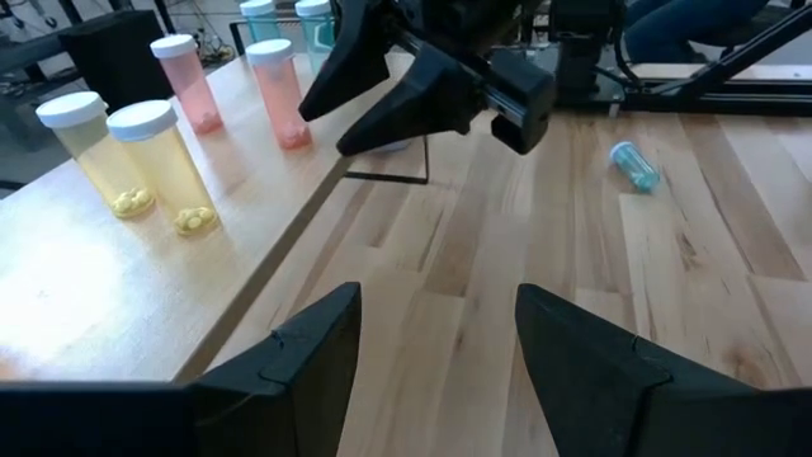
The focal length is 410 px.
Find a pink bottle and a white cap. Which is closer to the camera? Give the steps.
Pink bottle: pixel (173, 48), depth ≈ 26.0 cm
White cap: pixel (142, 119), depth ≈ 17.0 cm
Comparison: 17.0 < 26.0
Answer: white cap
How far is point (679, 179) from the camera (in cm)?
43.8
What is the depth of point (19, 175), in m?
2.30
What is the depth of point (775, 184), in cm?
41.8
